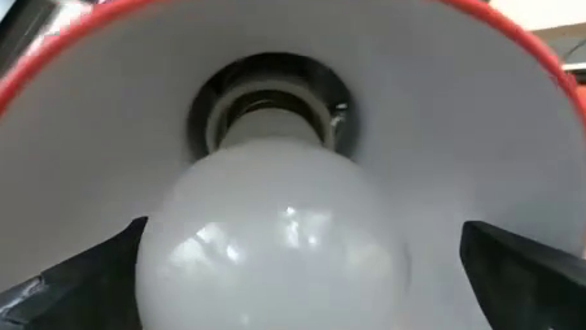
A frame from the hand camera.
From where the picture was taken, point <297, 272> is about seventy-five millimetres away.
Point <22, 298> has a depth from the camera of sixty-four millimetres.
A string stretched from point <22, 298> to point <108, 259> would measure seventeen millimetres.
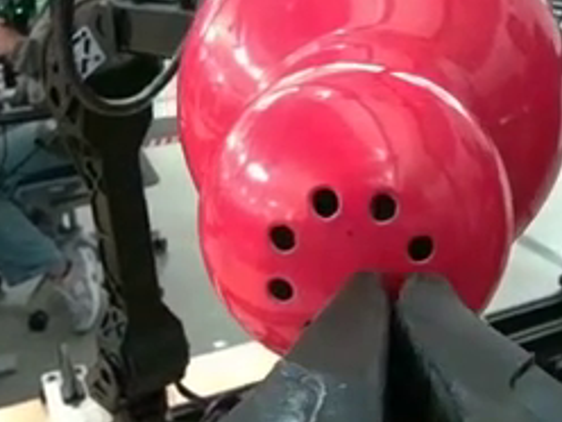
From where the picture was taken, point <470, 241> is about one hundred fourteen millimetres away.
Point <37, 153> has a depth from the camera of two thousand two hundred fifty-seven millimetres.
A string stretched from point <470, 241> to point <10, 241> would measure two thousand three hundred seventy-seven millimetres.
